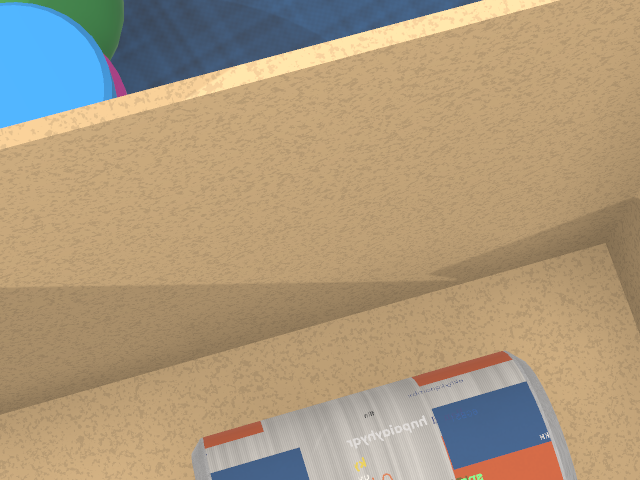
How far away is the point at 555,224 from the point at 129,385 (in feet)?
0.52

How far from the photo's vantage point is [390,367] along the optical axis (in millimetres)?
496

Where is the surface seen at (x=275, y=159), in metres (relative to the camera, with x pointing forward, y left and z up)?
(0.338, 0.011, 0.020)

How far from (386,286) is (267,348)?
0.168ft

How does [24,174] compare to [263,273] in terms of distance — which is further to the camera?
[263,273]

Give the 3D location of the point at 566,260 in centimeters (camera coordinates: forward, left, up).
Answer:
(50.8, -9.0, -0.7)

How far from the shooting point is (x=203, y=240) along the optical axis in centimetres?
37.9

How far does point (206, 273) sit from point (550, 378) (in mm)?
150

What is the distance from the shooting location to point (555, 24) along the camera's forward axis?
12.23 inches

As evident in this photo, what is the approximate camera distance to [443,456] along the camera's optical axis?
1.352ft

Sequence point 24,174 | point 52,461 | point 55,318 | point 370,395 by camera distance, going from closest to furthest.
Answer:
point 24,174 < point 55,318 < point 370,395 < point 52,461

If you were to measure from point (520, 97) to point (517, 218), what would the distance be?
105 millimetres

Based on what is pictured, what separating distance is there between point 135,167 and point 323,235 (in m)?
0.10

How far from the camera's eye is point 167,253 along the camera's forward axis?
38.0 cm

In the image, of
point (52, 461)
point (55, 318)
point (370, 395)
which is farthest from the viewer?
point (52, 461)

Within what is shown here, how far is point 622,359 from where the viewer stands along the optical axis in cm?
49.6

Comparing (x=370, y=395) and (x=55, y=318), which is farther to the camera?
(x=370, y=395)

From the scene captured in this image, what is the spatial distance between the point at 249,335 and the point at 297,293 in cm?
4.0

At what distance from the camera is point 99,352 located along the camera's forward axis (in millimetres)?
452

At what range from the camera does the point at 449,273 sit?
1.597 ft

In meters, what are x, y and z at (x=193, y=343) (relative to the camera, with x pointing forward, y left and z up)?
(0.476, 0.043, -0.035)

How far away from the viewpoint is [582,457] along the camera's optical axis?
1.593 feet
